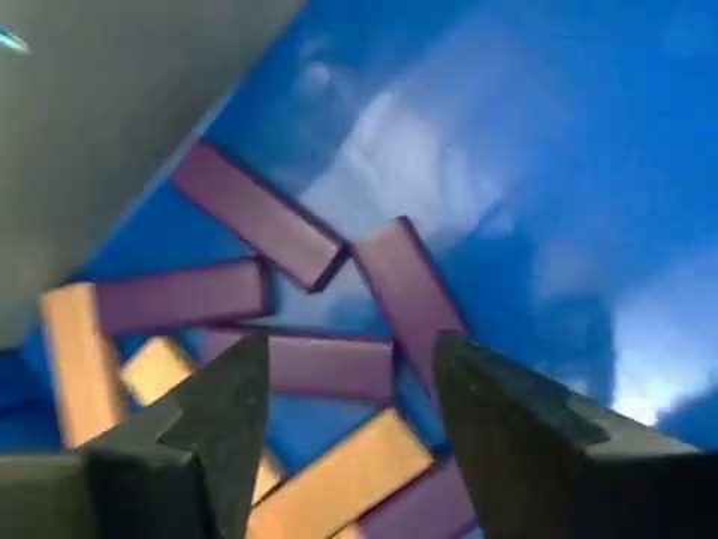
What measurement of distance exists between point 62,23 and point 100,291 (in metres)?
0.111

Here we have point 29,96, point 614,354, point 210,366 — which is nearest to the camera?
point 210,366

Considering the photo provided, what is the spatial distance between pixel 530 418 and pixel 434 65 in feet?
0.487

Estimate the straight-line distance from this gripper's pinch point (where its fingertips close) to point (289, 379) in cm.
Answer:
8.3

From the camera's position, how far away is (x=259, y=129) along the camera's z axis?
0.196 metres

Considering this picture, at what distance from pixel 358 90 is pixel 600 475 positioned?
0.163 meters

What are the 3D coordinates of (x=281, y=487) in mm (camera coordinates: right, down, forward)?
(-30, 84, 185)

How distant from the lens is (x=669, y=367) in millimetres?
173

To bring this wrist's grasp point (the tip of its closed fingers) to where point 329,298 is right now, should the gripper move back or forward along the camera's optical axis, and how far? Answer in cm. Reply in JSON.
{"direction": "forward", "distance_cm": 8.3}

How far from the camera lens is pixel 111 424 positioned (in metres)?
0.192

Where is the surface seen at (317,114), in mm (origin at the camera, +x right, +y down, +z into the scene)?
(-17, -61, 192)

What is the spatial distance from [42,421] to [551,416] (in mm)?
216

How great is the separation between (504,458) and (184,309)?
5.77 inches

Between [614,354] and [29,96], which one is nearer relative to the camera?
[29,96]

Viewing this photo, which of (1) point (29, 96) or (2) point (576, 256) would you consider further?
(2) point (576, 256)

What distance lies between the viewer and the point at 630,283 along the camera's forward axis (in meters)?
0.175

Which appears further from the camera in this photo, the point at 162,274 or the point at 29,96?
the point at 162,274

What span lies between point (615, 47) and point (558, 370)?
11.2 cm

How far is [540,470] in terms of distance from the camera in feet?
0.225

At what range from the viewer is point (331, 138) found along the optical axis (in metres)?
0.191

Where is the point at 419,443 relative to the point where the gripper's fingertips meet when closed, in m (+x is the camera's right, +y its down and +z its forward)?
(0.022, 0.045, 0.070)

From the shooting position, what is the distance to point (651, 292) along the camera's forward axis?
174 millimetres

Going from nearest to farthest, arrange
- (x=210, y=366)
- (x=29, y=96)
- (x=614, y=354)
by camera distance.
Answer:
1. (x=210, y=366)
2. (x=29, y=96)
3. (x=614, y=354)

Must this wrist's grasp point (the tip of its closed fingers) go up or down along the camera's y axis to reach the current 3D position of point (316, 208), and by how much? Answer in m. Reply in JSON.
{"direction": "up", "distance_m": 0.043}

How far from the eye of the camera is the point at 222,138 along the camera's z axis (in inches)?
7.82

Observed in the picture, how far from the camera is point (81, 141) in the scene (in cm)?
15.3

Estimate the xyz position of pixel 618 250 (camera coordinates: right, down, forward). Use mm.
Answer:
(88, -6, 175)
